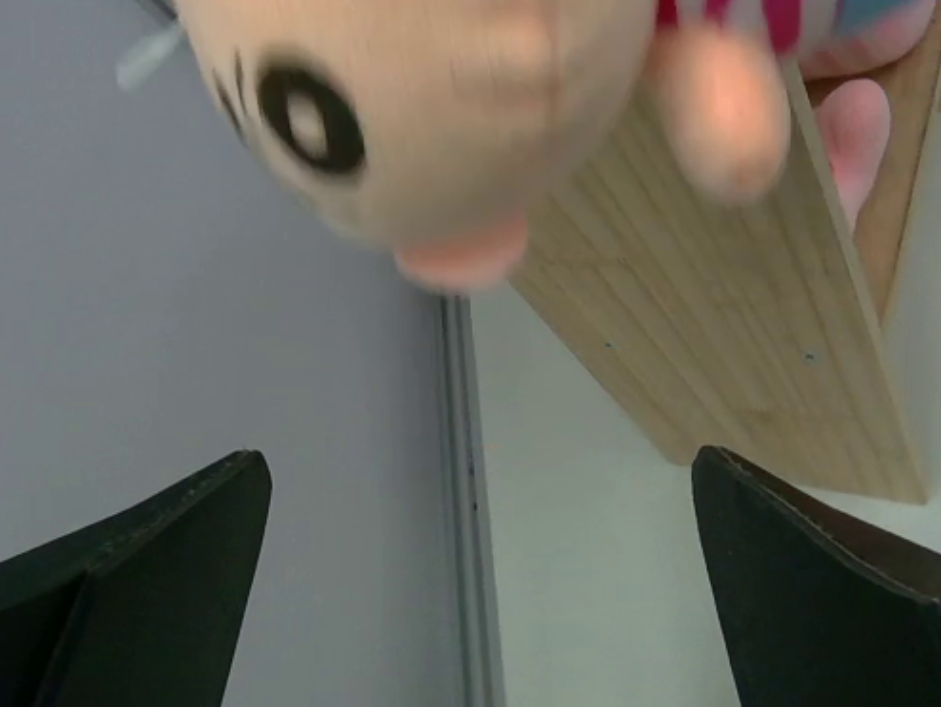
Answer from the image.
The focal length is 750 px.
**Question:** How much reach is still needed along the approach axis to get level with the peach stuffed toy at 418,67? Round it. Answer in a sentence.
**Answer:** Counting only the direction the gripper points, the peach stuffed toy at 418,67 is ahead of the jaw tips by 0.03 meters.

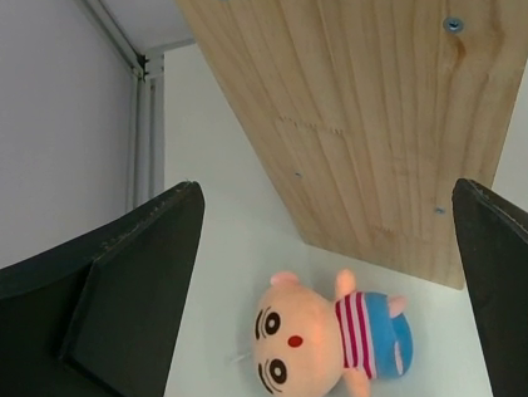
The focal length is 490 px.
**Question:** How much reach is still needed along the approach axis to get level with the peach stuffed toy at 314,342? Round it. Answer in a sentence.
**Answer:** Counting only the direction the gripper points, the peach stuffed toy at 314,342 is ahead of the jaw tips by 0.07 meters.

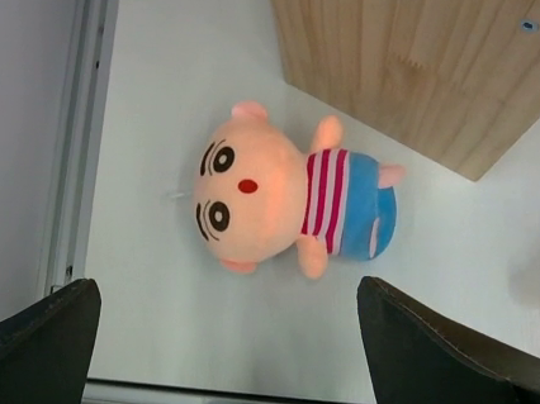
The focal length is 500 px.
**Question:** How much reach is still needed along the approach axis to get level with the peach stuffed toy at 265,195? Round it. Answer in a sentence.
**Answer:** Counting only the direction the gripper points, the peach stuffed toy at 265,195 is ahead of the jaw tips by 0.18 meters.

